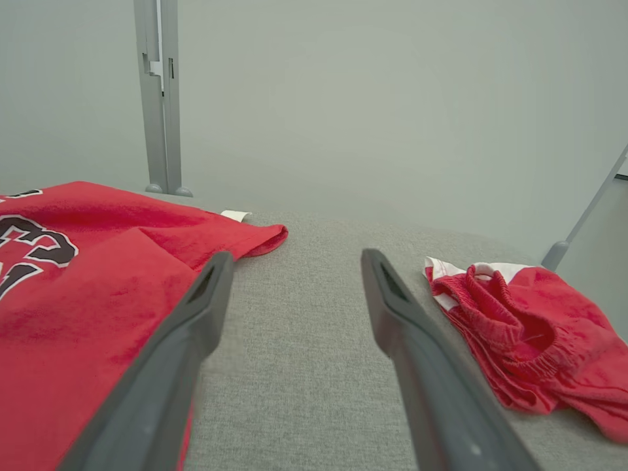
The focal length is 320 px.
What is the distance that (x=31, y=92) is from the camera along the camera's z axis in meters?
0.585

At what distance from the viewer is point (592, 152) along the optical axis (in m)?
0.727

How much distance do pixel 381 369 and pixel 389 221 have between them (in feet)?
1.886

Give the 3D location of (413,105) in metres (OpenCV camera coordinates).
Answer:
(0.196, -0.257, 0.654)

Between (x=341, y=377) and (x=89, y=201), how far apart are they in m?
0.268

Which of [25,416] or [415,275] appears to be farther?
[415,275]

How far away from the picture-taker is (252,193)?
726mm

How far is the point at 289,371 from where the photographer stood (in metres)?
0.215

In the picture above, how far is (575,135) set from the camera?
27.76 inches

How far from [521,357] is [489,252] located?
243 mm

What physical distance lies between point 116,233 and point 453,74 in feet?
2.111

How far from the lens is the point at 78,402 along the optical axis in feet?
0.520

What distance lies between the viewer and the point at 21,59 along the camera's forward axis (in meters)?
0.555

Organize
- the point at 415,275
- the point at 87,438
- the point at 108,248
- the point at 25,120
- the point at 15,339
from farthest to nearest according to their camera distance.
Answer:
the point at 25,120 > the point at 415,275 > the point at 108,248 > the point at 15,339 > the point at 87,438

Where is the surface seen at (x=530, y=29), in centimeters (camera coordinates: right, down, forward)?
(39.1, -37.3, 59.8)

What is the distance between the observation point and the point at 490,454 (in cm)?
5.4

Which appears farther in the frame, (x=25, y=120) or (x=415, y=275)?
(x=25, y=120)

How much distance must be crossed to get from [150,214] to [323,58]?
0.459m

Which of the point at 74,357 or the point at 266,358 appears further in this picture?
the point at 266,358

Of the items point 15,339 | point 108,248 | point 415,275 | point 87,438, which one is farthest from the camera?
point 415,275

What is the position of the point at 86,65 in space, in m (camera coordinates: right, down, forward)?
(-0.437, -0.329, 0.572)

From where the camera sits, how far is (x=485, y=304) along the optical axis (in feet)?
0.881

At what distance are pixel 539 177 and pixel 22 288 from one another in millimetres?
904
